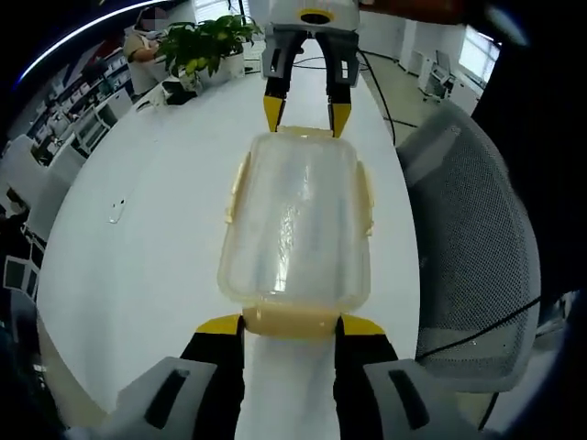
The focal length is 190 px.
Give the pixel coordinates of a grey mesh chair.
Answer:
[468, 229]

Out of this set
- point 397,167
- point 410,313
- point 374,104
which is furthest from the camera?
point 374,104

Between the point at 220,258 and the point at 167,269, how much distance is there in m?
0.094

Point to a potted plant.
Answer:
[197,41]

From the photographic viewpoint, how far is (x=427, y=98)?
222.9cm

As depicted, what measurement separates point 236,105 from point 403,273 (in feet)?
1.790

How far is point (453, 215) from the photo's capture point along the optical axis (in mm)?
225

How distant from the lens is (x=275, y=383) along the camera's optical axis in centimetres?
17.7

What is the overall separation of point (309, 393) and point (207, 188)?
34.7cm

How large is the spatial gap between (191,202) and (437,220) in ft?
1.391

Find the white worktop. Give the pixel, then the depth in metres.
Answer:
[138, 238], 0.273 metres

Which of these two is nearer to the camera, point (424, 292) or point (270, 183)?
point (270, 183)

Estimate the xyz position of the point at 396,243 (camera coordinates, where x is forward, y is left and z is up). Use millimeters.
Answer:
(254, -154, -24)

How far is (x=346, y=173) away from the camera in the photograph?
18.8 cm

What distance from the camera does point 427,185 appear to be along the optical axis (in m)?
0.295

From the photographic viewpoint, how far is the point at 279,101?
0.558 ft

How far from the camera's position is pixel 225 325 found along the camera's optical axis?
0.092m

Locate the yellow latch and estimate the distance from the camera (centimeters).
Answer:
(292,322), 11.3 centimeters

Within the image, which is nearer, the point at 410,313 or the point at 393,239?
the point at 410,313

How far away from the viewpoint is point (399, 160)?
35.0 centimetres

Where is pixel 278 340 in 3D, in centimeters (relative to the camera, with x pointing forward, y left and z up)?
(20.3, 1.5, -13.5)

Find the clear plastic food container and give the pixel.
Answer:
(298,225)
